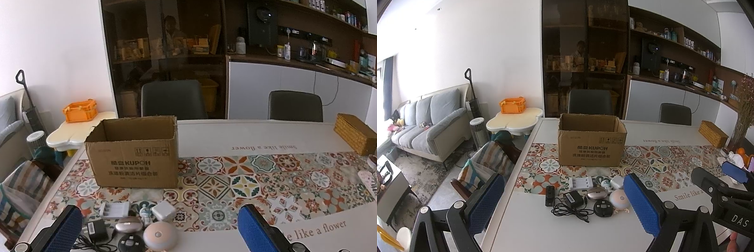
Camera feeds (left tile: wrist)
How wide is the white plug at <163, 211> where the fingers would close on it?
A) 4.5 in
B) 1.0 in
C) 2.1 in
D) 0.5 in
C
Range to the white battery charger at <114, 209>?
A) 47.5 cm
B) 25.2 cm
A
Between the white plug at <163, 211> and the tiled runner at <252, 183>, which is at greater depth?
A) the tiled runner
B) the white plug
A
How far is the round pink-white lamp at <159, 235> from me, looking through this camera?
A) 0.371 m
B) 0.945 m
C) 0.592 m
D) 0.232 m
A
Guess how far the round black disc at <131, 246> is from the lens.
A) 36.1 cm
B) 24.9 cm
A
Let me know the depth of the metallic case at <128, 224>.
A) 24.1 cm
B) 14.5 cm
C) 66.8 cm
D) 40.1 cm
D
